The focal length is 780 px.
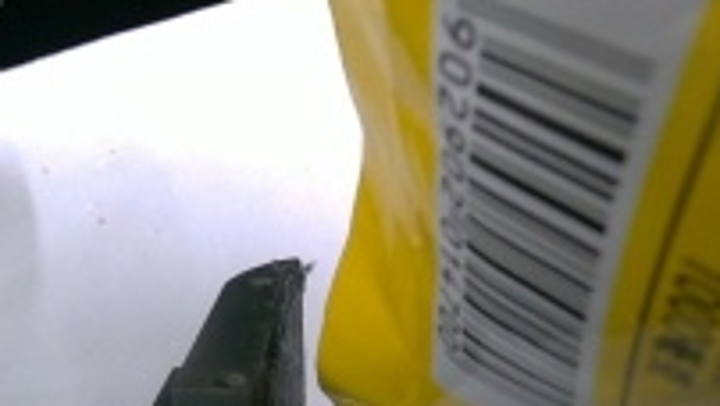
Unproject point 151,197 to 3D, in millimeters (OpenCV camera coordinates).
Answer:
(-75, -1, 285)

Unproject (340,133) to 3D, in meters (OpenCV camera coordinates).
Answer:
(-0.007, -0.026, 0.300)

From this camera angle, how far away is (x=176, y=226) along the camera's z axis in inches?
10.70

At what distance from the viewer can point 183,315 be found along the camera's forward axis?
0.240 metres

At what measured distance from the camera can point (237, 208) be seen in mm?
274

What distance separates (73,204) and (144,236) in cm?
3.8

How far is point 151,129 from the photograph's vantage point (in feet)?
1.039

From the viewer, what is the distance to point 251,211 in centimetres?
27.2

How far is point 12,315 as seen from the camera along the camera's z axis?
250 millimetres

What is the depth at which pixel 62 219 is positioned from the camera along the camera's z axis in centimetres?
28.3

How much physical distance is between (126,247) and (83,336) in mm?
39

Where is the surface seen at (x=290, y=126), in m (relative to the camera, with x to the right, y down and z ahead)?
(-0.027, -0.029, 0.308)

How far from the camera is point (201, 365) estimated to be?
8.0cm

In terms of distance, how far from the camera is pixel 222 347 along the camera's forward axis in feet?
0.273

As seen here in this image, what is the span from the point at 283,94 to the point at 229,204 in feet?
0.218
